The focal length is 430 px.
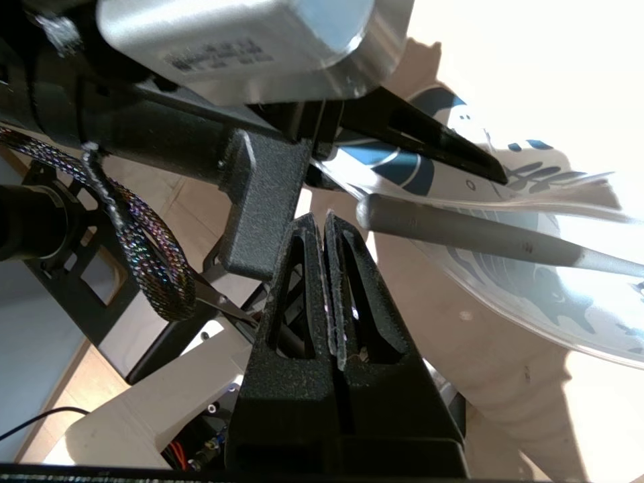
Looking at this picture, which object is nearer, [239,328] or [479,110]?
[479,110]

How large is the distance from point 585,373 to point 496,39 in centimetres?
17.8

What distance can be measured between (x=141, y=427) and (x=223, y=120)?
0.826 feet

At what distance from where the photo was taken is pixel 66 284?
518 mm

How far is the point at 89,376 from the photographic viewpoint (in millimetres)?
1158

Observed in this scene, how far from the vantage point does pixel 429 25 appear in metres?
0.240

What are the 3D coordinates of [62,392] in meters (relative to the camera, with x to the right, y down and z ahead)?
(-0.751, 0.439, 1.184)

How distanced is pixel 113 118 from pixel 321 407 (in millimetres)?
105

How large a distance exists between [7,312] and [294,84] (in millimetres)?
1122

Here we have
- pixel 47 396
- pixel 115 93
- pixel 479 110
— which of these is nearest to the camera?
pixel 115 93

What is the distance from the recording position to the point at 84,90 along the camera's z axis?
0.120 m

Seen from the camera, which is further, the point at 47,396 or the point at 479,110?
the point at 47,396

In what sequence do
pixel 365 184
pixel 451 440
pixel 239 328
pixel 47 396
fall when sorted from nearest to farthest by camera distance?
pixel 451 440 → pixel 365 184 → pixel 239 328 → pixel 47 396

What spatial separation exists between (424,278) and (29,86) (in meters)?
0.208

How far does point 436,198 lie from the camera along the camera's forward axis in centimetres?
15.0

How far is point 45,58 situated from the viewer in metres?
0.115

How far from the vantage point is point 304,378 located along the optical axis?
79 mm

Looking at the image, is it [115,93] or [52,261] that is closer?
[115,93]

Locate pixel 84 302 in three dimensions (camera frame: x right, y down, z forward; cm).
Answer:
(-29.4, 7.5, 51.0)

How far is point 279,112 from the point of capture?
12.7 centimetres

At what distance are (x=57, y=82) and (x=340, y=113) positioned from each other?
86 millimetres

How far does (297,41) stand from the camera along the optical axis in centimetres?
5.6

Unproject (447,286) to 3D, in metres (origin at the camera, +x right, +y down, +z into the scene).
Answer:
(0.070, 0.025, 0.250)
